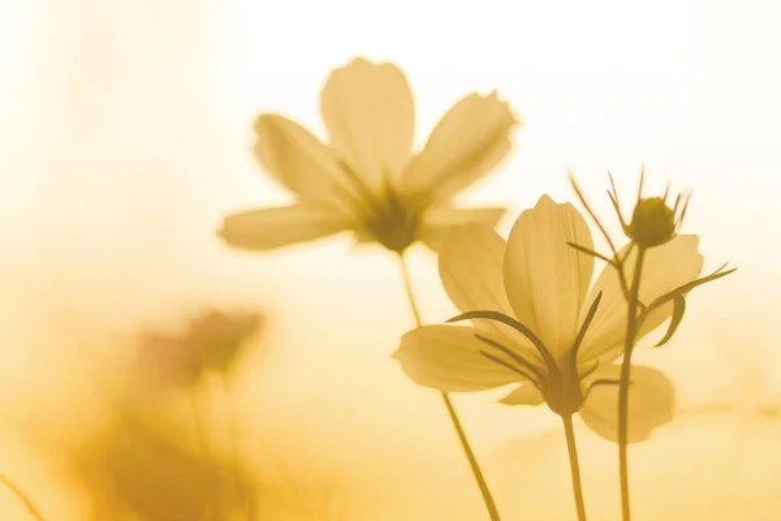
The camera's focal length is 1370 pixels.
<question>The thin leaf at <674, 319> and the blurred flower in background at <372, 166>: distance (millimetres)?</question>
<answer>Roughly 85 millimetres in a straight line.</answer>
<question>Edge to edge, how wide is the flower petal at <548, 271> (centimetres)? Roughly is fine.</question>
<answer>About 2 centimetres.</answer>
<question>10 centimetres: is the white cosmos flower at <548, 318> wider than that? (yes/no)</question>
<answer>no</answer>
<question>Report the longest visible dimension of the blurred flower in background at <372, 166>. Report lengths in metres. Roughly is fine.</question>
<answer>About 0.08 metres.</answer>
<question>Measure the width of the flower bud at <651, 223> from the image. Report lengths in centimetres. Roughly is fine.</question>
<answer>Something like 1 centimetre.</answer>
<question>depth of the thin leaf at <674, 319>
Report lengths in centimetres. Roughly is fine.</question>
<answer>Close to 30 centimetres.</answer>
